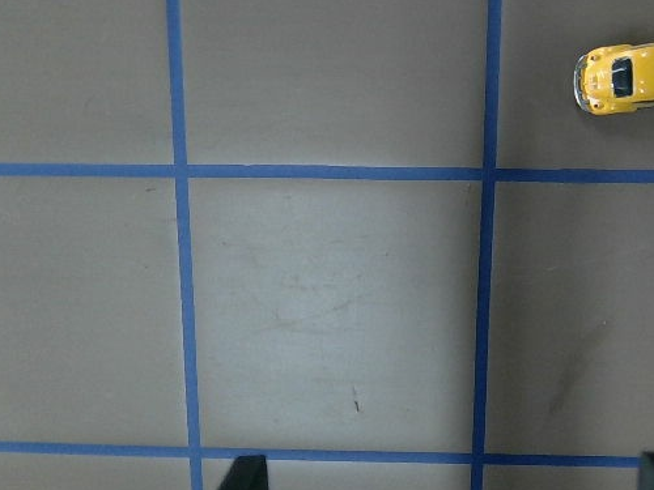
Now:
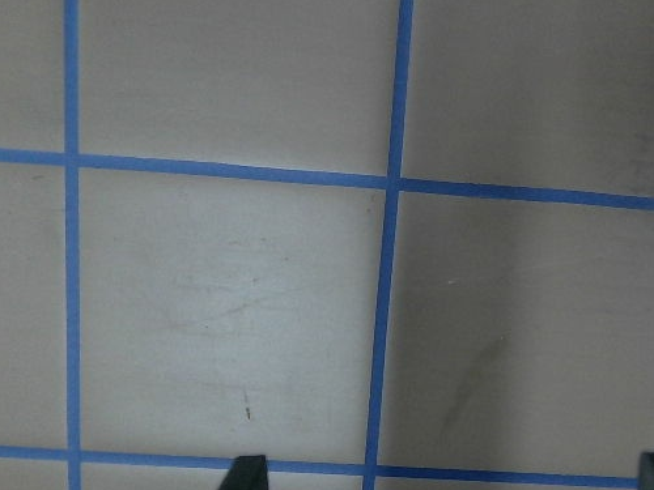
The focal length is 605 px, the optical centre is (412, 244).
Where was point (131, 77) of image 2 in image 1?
[233, 88]
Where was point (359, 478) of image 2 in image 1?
[467, 467]
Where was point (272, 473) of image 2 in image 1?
[382, 464]
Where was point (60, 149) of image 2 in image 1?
[170, 162]
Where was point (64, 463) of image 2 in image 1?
[186, 460]
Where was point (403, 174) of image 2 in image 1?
[498, 164]
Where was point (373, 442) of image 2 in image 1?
[479, 431]
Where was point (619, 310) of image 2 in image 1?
out of view
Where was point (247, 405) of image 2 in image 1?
[356, 399]
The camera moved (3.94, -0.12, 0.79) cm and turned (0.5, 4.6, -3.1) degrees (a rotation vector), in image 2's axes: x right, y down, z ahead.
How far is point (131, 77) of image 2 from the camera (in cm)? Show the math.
In image 1: (233, 88)
Lens distortion: small
Corrected for the turn = (233, 88) rotated by (-0.5, -4.6, 3.1) degrees = (188, 78)
Disparity in x = 188 − 131 = 57 px
Pixels from centre = 188 − 412 = -224 px
Depth = (focal length × move right − pixels from centre × move ahead) / disparity = (605 × 3.94 − (-224) × 0.79) / 57 = (2383.7 − (-176.96)) / 57 = 2560.66 / 57 = 44.9 cm
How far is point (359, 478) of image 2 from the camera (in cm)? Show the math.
In image 1: (467, 467)
Lens distortion: small
Corrected for the turn = (467, 467) rotated by (-0.5, -4.6, 3.1) degrees = (406, 474)
Disparity in x = 406 − 359 = 47 px
Pixels from centre = 406 − 412 = -6 px
Depth = (focal length × move right − pixels from centre × move ahead) / disparity = (605 × 3.94 − (-6) × 0.79) / 47 = (2383.7 − (-4.74)) / 47 = 2388.44 / 47 = 50.8 cm
